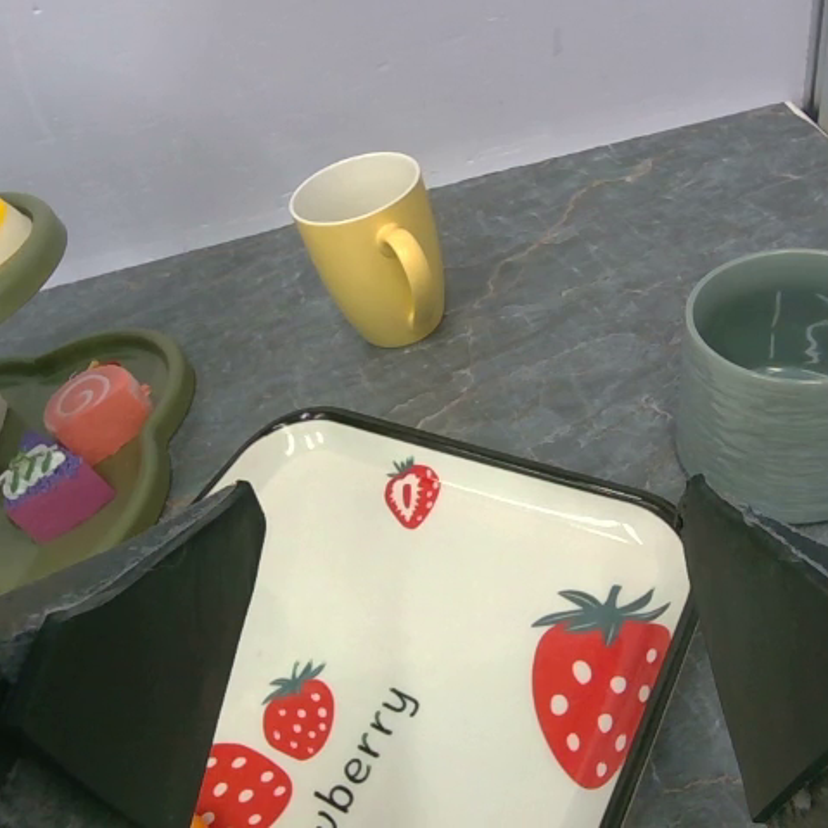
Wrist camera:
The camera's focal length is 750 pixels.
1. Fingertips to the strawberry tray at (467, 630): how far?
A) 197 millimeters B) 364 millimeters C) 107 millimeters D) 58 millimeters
A) 197 millimeters
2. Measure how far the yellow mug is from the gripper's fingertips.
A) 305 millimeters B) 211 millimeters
A) 305 millimeters
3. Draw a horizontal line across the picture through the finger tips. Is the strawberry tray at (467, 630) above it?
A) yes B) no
B) no
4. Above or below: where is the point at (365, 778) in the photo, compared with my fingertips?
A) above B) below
B) below
